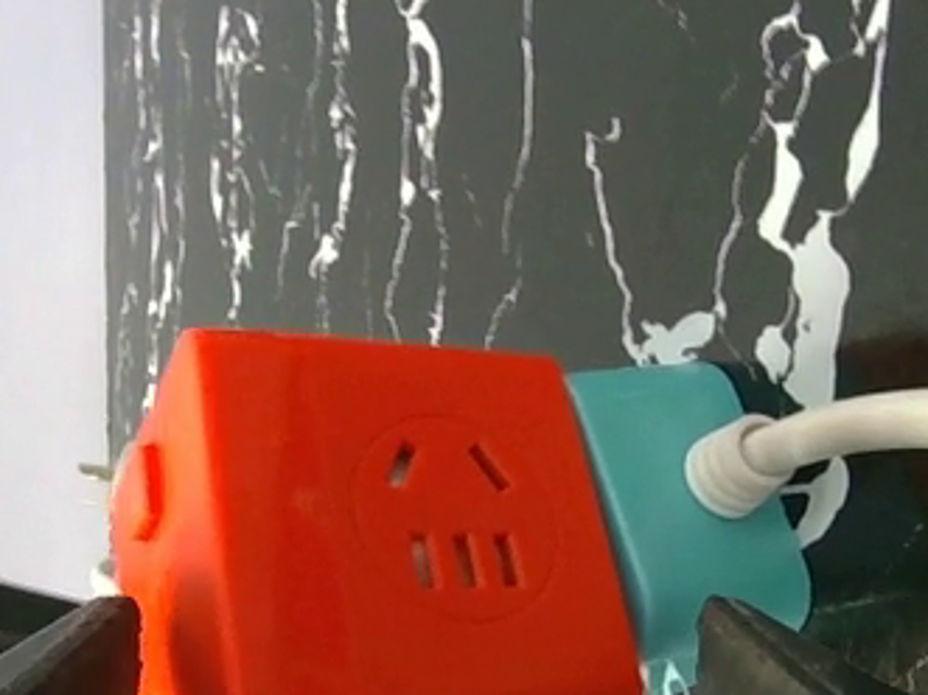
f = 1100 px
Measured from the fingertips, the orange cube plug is 0.5 in away.
